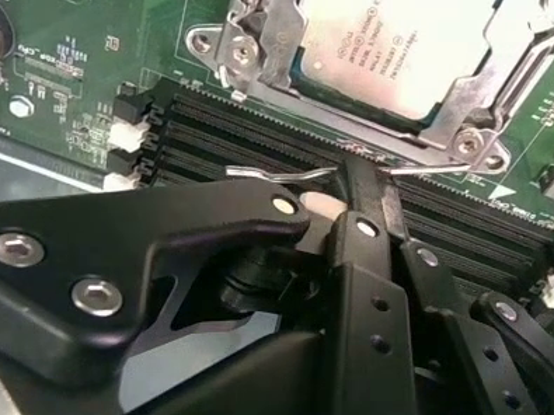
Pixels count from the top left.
What is the range offset of point (183,160) behind point (382,52) in centimetres? Answer in JSON.
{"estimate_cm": 4}

What is the range offset of the cpu at (401,20) behind point (104,251) in centimetres? Answer in JSON.
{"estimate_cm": 6}

What is the range offset of point (389,184) behind point (233,199) in centimetres? Answer in JSON.
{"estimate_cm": 4}

When you look at this photo, can you tell me which of the two, point (476,317) or point (3,283), is positioned farther away from the camera that took it? Answer in JSON.
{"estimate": "point (476,317)"}

How far apart, point to point, are point (476,317) and the cpu at (401,20) in centimetres? Answer in JSON.
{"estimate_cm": 8}

Between point (382,52) and point (104,251), what's the distance in centimetres? Answer in JSON.
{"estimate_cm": 10}

